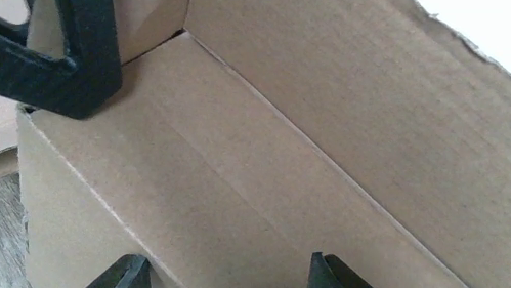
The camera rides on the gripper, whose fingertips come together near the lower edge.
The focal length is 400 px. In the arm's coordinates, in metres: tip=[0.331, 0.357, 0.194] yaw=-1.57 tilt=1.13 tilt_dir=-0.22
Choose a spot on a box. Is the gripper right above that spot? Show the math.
Box: pixel (298, 114)
Where the gripper would land: (228, 278)
Gap right in the picture ≈ 0.013 m
Gap up in the picture ≈ 0.042 m
Picture right, in the arm's axes = (cos(yaw), sin(yaw)) = (cos(-1.57), sin(-1.57)) = (0.001, -1.000)
Picture up, in the arm's axes = (-sin(yaw), cos(yaw)) = (1.000, 0.001)
Move = gap right × picture right + gap up × picture up = 0.013 × (0.001, -1.000) + 0.042 × (1.000, 0.001) = (0.042, -0.013) m
New position = tip + move = (0.331, 0.357) + (0.042, -0.013) = (0.373, 0.344) m
Length of the move = √(0.042² + (-0.013)²) = 0.044 m
Lined up (within 0.02 m)? 0.044 ≥ 0.02, so no
